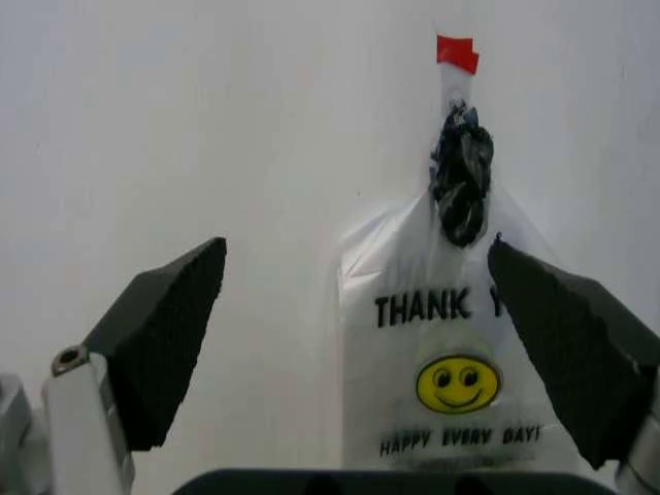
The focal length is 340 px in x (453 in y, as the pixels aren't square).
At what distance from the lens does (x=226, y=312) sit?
16.02 inches

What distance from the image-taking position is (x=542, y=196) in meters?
0.474

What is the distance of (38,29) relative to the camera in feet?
1.109

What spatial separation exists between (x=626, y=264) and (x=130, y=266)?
705 mm

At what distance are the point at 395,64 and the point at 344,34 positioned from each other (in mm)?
68

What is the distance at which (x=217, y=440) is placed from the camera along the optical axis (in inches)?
16.61

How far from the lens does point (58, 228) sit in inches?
14.23

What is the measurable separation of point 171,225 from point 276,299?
13.9 cm

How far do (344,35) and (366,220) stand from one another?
0.553 feet

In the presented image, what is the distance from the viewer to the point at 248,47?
1.243 ft

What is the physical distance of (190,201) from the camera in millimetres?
385

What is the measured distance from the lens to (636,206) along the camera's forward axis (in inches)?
20.01

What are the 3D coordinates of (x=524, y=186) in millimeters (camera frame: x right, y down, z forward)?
(275, -66, 466)

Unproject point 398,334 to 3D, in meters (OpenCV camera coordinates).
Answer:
(0.090, 0.083, 0.429)

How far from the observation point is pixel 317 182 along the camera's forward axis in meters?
0.411

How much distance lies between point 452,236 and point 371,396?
0.184 meters

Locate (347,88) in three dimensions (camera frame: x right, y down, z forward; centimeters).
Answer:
(2.3, -14.6, 40.5)

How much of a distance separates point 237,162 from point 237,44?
3.87 inches
